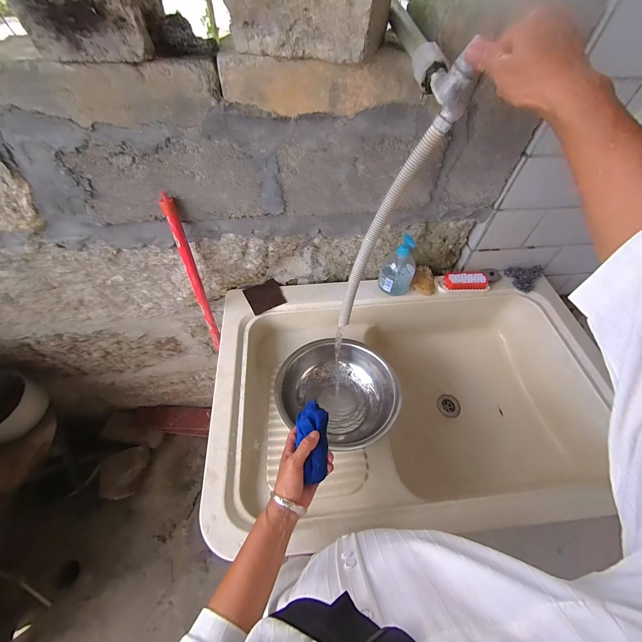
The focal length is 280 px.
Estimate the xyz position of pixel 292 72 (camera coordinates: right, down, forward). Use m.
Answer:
(-0.042, -0.363, 0.411)

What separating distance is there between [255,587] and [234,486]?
190mm

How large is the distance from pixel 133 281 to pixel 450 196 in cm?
76.0

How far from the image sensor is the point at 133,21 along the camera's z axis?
34.4 centimetres

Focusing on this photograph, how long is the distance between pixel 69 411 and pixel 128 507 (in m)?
0.439

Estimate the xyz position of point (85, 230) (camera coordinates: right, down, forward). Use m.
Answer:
(-0.471, -0.181, 0.564)

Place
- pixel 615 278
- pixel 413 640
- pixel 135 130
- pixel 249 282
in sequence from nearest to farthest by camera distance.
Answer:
pixel 413 640 → pixel 615 278 → pixel 135 130 → pixel 249 282

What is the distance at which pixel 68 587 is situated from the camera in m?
0.984

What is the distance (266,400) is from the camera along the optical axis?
0.644m

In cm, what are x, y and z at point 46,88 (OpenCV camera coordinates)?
(-37.8, -32.1, 38.9)

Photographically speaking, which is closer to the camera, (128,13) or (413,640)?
(413,640)

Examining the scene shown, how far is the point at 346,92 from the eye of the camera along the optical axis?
17.34 inches

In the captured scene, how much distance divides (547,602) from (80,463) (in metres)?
1.402

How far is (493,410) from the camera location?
2.587 feet

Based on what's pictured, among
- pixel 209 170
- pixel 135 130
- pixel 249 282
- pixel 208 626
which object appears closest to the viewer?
pixel 208 626

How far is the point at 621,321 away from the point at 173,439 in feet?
4.819

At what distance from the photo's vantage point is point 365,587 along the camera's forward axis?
0.257 meters

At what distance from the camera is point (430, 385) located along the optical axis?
32.67 inches

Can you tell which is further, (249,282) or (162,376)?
(162,376)

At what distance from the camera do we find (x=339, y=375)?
0.686 m

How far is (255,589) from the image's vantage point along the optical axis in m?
0.337

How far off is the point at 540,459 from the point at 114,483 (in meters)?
1.437

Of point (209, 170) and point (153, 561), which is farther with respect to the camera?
point (153, 561)
